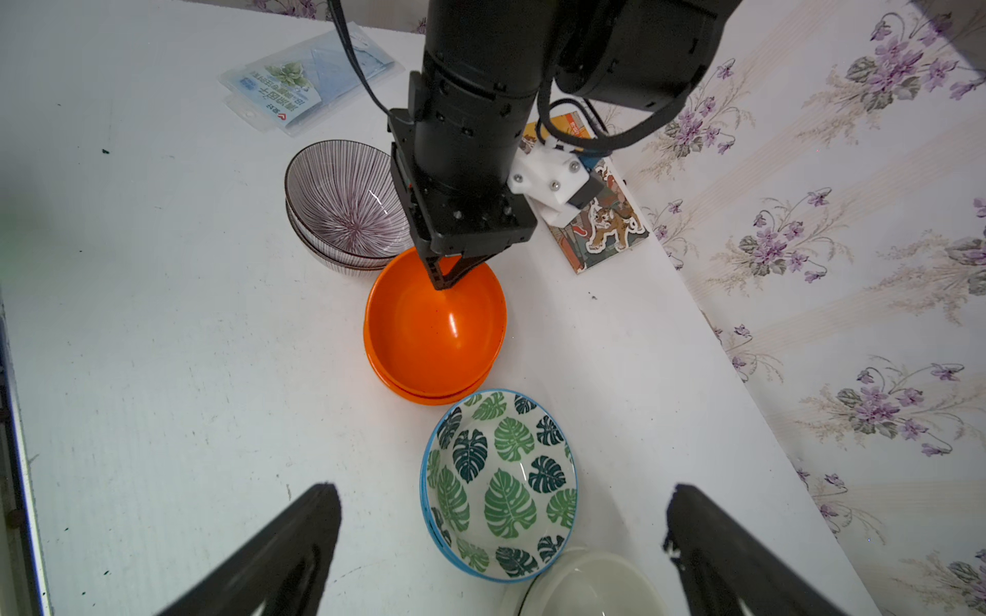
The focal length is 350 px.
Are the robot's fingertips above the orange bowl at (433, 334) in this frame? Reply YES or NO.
NO

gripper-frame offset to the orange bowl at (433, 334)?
left by 5.9 centimetres, down by 7.1 centimetres, forward by 20.3 centimetres

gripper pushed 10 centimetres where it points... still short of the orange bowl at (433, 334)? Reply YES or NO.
YES

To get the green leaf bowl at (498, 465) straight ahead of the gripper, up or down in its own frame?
down

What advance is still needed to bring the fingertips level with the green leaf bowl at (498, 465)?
approx. 15.0 centimetres

